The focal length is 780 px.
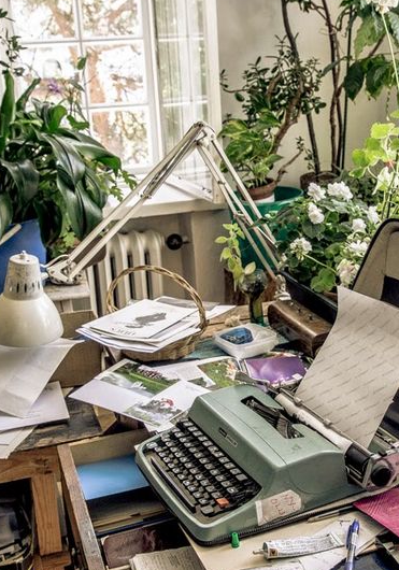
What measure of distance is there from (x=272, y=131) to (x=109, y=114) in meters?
0.68

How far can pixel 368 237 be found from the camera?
1680 mm

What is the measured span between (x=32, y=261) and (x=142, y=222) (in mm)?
1610

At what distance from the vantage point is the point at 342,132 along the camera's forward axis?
2.91m

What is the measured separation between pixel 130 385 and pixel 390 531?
62 cm

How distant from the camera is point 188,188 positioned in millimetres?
2940

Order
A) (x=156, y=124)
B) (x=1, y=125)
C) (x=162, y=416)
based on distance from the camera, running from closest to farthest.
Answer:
(x=162, y=416), (x=1, y=125), (x=156, y=124)

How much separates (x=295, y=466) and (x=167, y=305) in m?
0.77

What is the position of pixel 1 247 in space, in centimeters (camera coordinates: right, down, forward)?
(-56, -10, 226)

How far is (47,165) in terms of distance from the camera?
225cm

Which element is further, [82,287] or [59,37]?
[59,37]

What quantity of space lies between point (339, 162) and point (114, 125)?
3.02ft

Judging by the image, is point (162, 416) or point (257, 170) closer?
point (162, 416)

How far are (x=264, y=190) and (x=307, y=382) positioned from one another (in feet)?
5.25

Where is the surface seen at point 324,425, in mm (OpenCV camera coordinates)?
(189, 212, 1175)

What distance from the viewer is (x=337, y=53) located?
9.30ft

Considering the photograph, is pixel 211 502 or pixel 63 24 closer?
pixel 211 502

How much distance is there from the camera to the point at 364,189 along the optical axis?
2034mm

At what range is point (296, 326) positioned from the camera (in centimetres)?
164

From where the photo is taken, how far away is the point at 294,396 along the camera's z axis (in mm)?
1265

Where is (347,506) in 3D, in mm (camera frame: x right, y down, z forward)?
(219, 326, 1143)

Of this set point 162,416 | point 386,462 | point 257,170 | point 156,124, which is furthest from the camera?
point 156,124

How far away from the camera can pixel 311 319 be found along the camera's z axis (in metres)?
1.66
